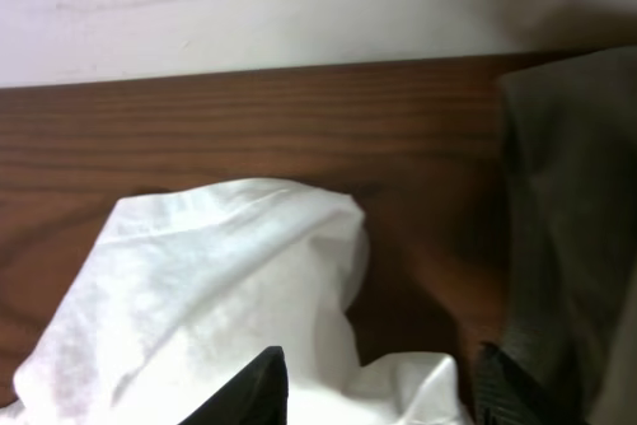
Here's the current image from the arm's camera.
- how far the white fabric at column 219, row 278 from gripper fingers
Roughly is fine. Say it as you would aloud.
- Twelve centimetres
